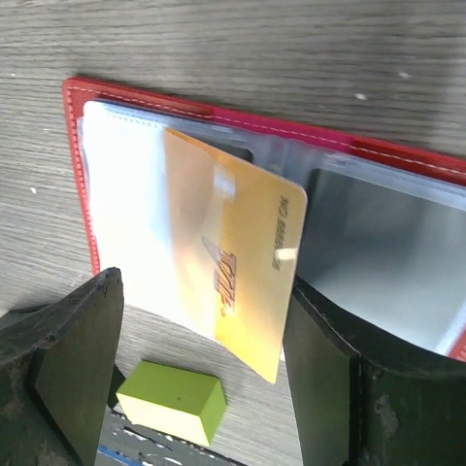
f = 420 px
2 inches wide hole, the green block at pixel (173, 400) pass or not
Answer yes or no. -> Yes
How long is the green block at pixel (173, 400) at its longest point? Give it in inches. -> Roughly 2.2 inches
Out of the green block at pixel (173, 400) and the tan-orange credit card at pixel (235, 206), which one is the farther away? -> The green block
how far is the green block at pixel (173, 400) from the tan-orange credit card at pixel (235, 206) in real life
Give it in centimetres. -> Roughly 12.6 centimetres
